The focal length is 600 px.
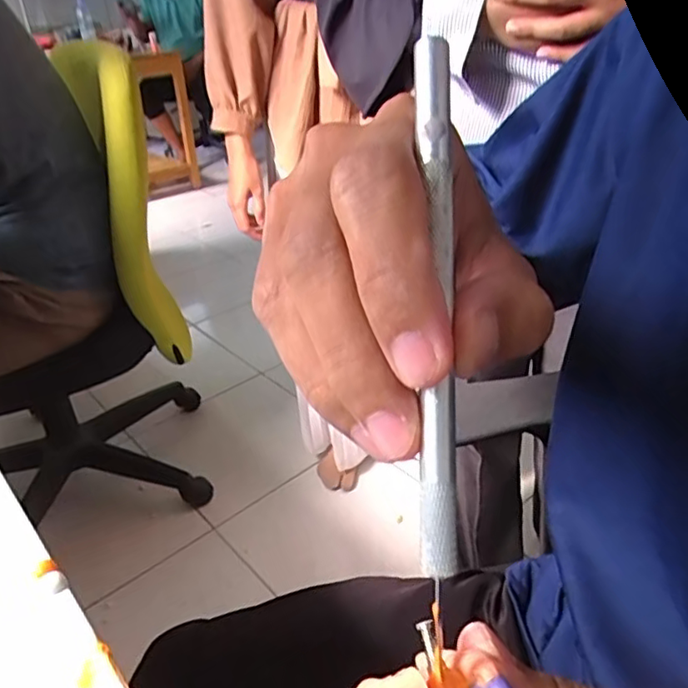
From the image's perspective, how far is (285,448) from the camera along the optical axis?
1.40m

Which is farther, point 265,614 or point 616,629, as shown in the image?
point 265,614

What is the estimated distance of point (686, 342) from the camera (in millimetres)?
262

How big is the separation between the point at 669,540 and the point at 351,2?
585 mm

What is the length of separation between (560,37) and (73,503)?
1214 mm

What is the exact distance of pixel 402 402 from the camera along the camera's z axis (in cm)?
12.7

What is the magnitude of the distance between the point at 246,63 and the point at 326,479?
0.84 metres

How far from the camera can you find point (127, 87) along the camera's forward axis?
2.850 feet

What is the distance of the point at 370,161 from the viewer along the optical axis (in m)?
0.12

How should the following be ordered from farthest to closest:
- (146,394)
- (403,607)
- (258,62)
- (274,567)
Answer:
(146,394)
(274,567)
(258,62)
(403,607)

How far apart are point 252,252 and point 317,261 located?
2.44 meters

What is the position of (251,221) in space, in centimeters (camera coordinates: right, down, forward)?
(-15.8, -21.0, 102.7)

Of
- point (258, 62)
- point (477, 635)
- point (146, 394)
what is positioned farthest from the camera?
point (146, 394)

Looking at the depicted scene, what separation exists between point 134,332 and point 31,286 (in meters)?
0.18

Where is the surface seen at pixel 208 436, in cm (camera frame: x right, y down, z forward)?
(-32.5, 22.1, 143.5)

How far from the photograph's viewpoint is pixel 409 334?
0.393 feet

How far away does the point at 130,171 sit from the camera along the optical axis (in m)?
0.91

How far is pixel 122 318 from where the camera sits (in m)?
1.03

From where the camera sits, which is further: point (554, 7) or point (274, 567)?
point (274, 567)

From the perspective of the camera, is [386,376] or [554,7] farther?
[554,7]

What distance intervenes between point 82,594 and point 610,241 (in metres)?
1.08

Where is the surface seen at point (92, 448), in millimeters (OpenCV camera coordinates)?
(-563, 233, 1335)

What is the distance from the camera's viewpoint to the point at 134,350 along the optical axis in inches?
40.97
